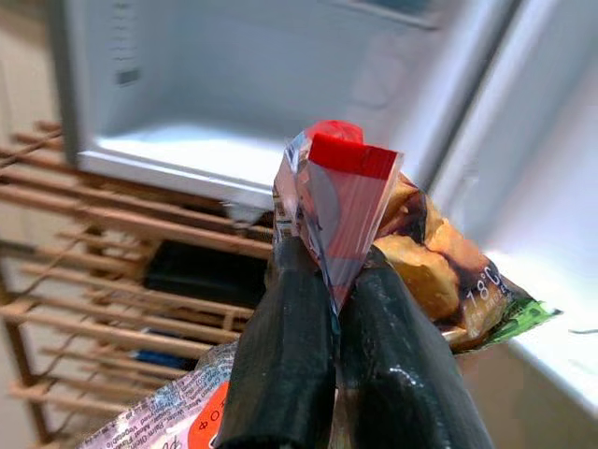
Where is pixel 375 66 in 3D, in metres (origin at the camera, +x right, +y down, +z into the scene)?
(0.100, -0.199, 0.500)

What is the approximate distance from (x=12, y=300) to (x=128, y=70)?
0.332 m

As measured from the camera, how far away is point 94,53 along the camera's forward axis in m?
0.358

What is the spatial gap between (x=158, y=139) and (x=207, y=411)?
389 mm

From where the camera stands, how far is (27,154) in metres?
0.409

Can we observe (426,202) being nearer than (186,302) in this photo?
Yes

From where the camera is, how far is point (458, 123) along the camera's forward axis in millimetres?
341

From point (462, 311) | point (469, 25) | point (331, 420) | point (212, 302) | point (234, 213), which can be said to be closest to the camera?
point (331, 420)

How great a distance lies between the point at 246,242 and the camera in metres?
0.398

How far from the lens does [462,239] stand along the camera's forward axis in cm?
10.9

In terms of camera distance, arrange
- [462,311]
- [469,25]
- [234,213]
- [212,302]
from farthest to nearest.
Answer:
[212,302] > [234,213] > [469,25] > [462,311]

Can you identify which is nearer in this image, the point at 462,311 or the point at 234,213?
the point at 462,311

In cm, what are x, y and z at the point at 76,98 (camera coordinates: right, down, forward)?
(-21.3, -11.4, 36.1)

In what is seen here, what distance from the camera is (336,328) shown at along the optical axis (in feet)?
0.227

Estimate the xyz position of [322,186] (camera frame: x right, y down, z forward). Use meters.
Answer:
(0.004, -0.006, 0.071)

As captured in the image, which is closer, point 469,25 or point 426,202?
point 426,202

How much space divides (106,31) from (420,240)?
390 mm

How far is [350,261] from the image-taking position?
2.82 inches

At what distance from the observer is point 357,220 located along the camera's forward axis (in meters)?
0.071

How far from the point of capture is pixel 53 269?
52.2cm

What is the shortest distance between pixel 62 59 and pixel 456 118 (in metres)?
0.357

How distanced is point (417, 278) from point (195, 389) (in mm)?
72

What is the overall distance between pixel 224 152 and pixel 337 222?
0.403m
